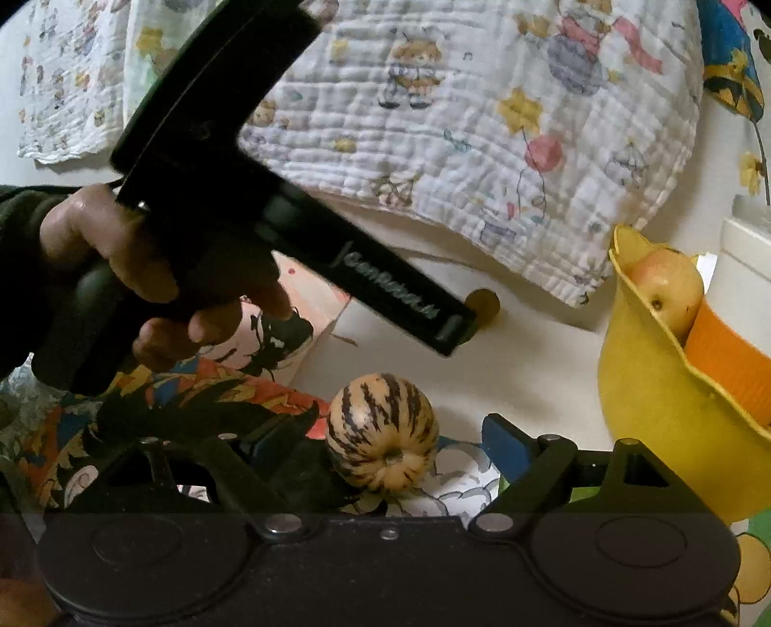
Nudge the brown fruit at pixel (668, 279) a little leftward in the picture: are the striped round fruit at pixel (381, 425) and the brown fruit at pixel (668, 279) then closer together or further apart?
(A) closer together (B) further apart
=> A
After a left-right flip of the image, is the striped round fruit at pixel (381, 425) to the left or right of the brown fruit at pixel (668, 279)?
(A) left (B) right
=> B
